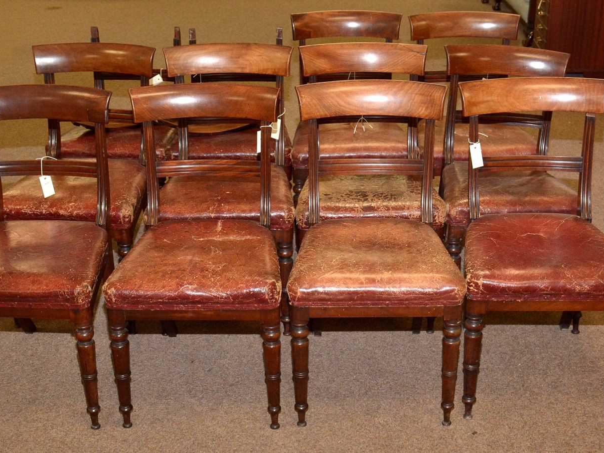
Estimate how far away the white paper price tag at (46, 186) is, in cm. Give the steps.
Edges: (42, 175), (48, 197)
Physical span ≈ 7.8 cm
Apparent span = √((48 − 42)² + (197 − 175)²) = 23 px
Focal length ≈ 800 px
Distance from the camera = focal length × physical span ÷ apparent span = 800 × 7.8 ÷ 23 = 271.3 cm
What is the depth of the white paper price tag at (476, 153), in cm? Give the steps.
Edges: (474, 142), (477, 168)
Physical span ≈ 8.2 cm
Apparent span = √((477 − 474)² + (168 − 142)²) = 26 px
Distance from the camera = focal length × physical span ÷ apparent span = 800 × 8.2 ÷ 26 = 252.3 cm
